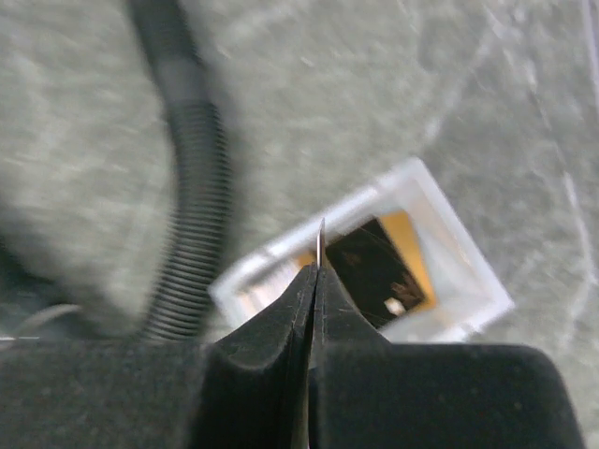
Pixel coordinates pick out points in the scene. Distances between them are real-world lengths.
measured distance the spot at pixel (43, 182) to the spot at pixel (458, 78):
383 millimeters.
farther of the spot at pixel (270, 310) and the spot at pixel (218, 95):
The spot at pixel (218, 95).
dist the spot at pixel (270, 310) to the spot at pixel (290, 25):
342 millimeters.
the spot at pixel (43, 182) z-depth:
374 millimeters.
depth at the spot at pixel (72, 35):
387 millimeters.
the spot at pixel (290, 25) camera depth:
374 millimeters.
